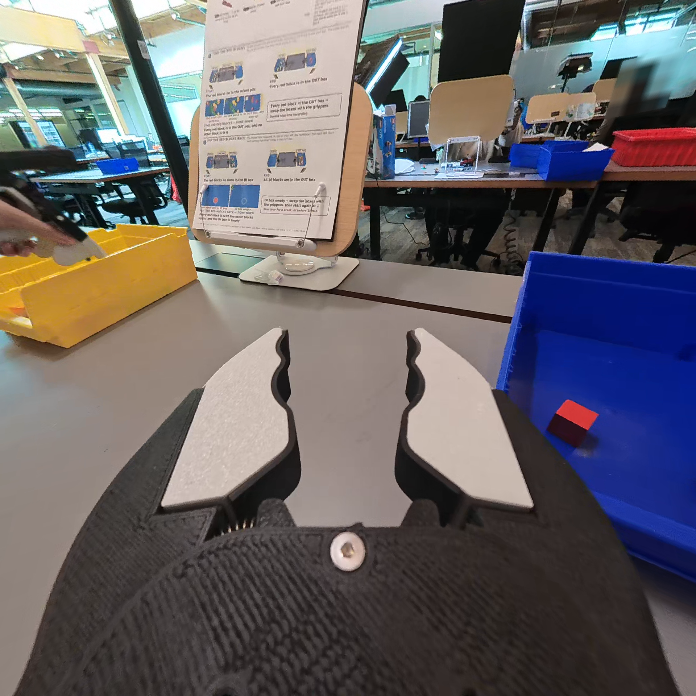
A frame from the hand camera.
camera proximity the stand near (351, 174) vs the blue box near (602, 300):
the blue box
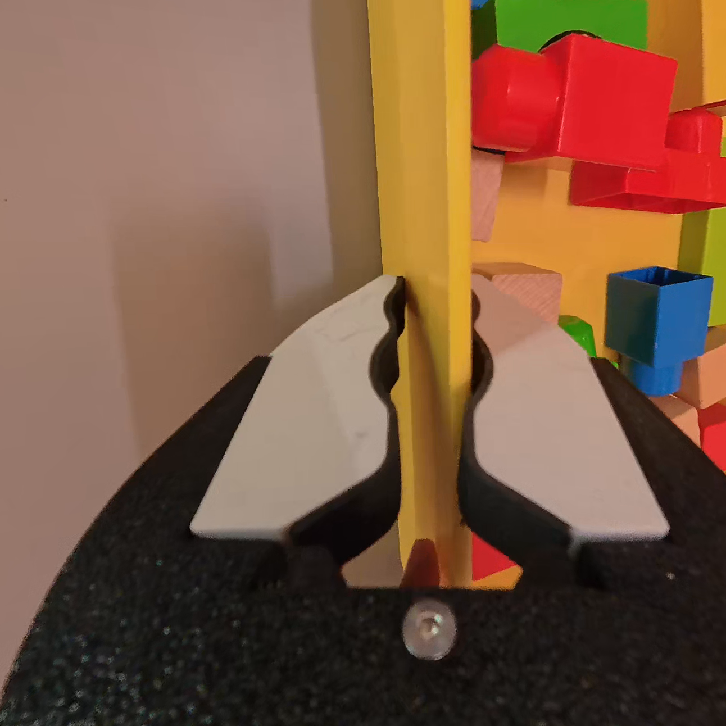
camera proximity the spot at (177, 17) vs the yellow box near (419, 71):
the yellow box near (419, 71)
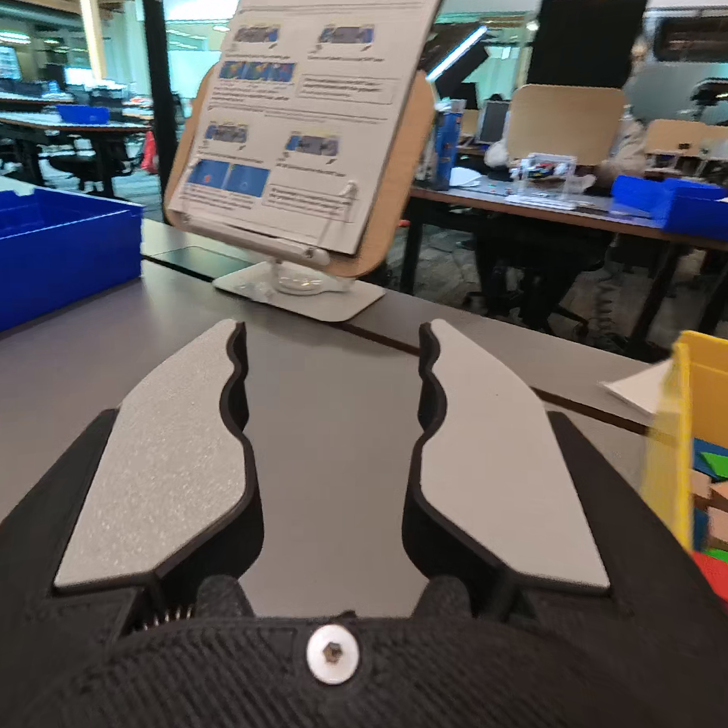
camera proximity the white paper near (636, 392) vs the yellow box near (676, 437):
the yellow box
